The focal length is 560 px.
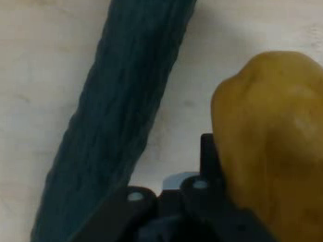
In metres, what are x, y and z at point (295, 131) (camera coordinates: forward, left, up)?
(0.151, -0.037, -0.003)

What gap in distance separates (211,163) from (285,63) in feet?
0.125

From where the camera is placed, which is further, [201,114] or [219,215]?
[201,114]

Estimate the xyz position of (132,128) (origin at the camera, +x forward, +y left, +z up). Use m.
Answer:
(0.247, 0.013, -0.003)

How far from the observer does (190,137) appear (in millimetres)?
266

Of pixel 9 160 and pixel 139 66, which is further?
pixel 9 160

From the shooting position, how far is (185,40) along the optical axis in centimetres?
26.2

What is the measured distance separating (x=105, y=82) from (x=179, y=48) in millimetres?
37

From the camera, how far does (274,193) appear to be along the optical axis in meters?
0.149

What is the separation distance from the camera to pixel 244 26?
0.258 meters

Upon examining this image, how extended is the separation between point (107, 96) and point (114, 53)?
0.065ft

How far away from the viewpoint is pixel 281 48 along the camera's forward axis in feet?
0.835

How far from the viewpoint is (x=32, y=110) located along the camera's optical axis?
27.4 centimetres

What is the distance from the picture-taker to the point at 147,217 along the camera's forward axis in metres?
0.141

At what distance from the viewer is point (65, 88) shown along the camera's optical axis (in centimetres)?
27.1

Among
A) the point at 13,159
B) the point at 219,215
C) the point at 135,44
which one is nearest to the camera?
the point at 219,215

